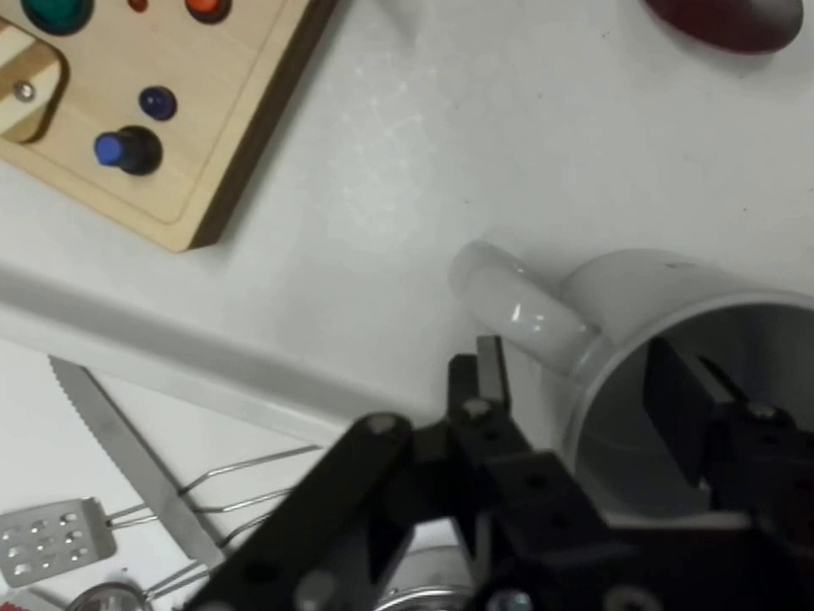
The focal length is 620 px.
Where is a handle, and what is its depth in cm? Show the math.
Pixel: (496, 287)
Opposite edges: (499, 334), (539, 286)
Size in pixels = √((539 − 499)² + (334 − 286)²) = 62 px
Real size ≈ 1.6 cm
Depth = focal length × real size / size in pixels = 620 × 1.6 / 62 = 16.0 cm
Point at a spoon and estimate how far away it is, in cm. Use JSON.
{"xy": [749, 26], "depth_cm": 19.3}
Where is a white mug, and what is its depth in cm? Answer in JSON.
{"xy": [809, 361], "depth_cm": 17.2}
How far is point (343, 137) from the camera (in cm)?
22.6
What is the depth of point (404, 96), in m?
0.223
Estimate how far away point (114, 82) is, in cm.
19.7
